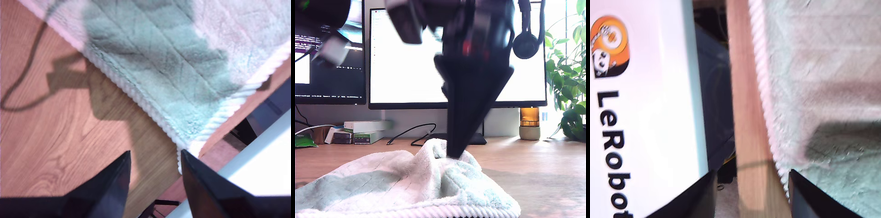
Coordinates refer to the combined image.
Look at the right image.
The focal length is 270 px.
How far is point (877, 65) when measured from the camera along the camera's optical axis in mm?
165

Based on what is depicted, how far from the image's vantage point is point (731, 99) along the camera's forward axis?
0.204 m

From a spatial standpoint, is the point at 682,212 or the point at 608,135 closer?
the point at 682,212

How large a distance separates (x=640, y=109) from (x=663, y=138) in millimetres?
29

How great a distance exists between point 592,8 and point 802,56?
0.167 meters

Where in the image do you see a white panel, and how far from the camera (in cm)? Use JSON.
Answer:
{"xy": [643, 126], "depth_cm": 21.9}

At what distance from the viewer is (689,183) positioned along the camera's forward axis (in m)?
0.216

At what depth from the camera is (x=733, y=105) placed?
20.2cm

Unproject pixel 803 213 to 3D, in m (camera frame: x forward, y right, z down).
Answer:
(0.103, 0.026, 0.041)

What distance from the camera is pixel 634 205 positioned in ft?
0.746

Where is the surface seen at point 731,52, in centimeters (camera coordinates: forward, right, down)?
(19.8, -0.3, -4.1)

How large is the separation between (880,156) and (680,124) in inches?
5.65

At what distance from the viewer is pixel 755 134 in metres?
0.198

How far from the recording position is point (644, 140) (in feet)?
0.721

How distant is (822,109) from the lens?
17.9 centimetres

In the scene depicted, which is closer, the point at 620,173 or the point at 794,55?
the point at 794,55

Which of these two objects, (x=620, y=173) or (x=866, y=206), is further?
(x=620, y=173)

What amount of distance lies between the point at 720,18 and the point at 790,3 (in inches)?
2.05
